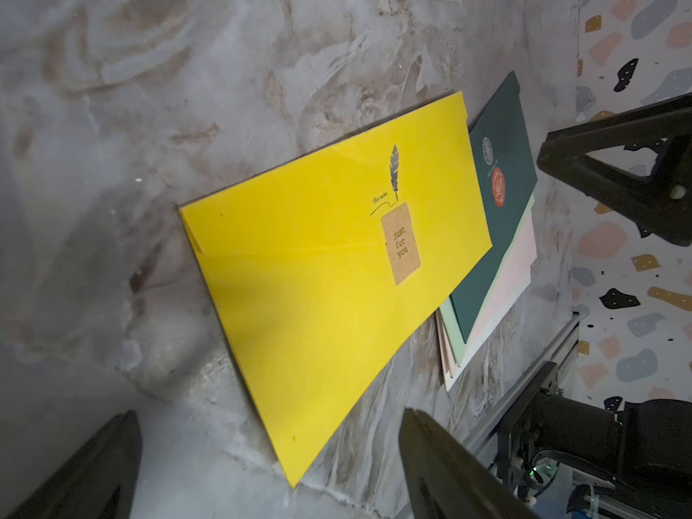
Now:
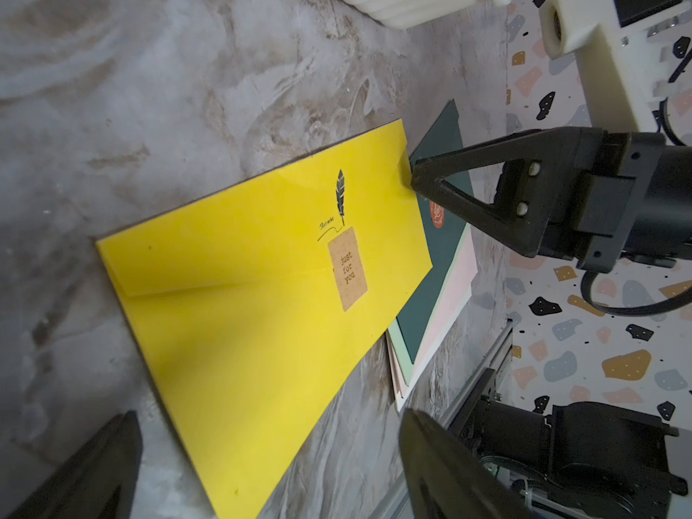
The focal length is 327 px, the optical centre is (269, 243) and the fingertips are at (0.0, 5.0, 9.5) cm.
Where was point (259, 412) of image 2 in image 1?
[314, 372]
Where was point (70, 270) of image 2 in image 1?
[158, 230]
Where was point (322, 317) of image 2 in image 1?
[373, 289]
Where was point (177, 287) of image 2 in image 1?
[244, 252]
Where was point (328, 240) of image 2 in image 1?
[381, 214]
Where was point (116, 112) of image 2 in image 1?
[193, 93]
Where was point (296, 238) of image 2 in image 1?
[350, 211]
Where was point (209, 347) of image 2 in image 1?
[270, 308]
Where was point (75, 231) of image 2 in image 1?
[161, 197]
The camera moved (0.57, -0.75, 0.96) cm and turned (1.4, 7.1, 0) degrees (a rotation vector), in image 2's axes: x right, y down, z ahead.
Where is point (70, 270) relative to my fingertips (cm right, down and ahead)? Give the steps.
Same point in image 1: (158, 230)
Lens distortion: small
Corrected for the turn = (158, 230) rotated by (-1.4, -7.1, 0) degrees = (111, 238)
Shift in x = 111 − 70 = 41 px
Pixels from centre = 111 − 269 = -158 px
Depth = (focal length × move right − pixels from centre × move ahead) ÷ shift = (327 × 0.57 − (-158) × 0.96) ÷ 41 = (186.39 − (-151.68)) ÷ 41 = 338.07 ÷ 41 = 8.2 cm
Right of the camera = (x − centre x) × depth ÷ focal length = (70 − 269) × 8.2 ÷ 327 = -5.0 cm
Down from the camera = (y − centre y) × depth ÷ focal length = (270 − 243) × 8.2 ÷ 327 = 0.7 cm
From the fingertips = (right, down, depth) − fingertips = (-5.0, 0.7, 8.2) − (0.0, 5.0, 9.5) = (-5.0, -4.3, -1.3) cm
Is that point where the fingertips would close? no
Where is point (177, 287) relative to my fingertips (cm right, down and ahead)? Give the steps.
Same point in image 1: (244, 252)
Lens distortion: small, but non-square pixels can throw off triangulation
Depth by eye ≈ 10.5 cm
Right of the camera = (x − centre x) × depth ÷ focal length = (177 − 269) × 10.5 ÷ 327 = -3.0 cm
Down from the camera = (y − centre y) × depth ÷ focal length = (287 − 243) × 10.5 ÷ 327 = 1.4 cm
From the fingertips = (right, down, depth) − fingertips = (-3.0, 1.4, 10.5) − (0.0, 5.0, 9.5) = (-3.0, -3.6, 1.0) cm
Is that point where the fingertips would close? no
